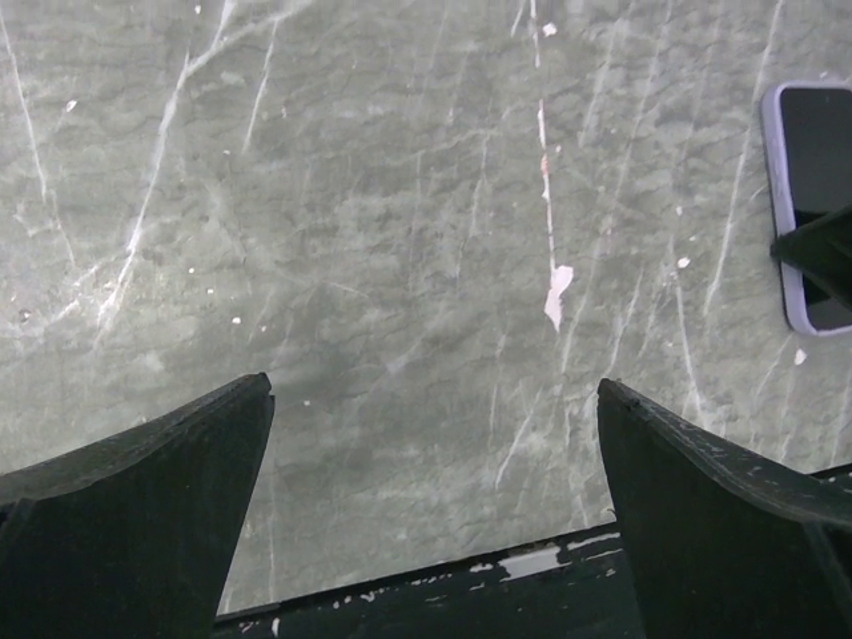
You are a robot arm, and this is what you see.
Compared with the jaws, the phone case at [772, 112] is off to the right.
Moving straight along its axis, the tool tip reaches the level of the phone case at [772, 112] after 23.3 cm.
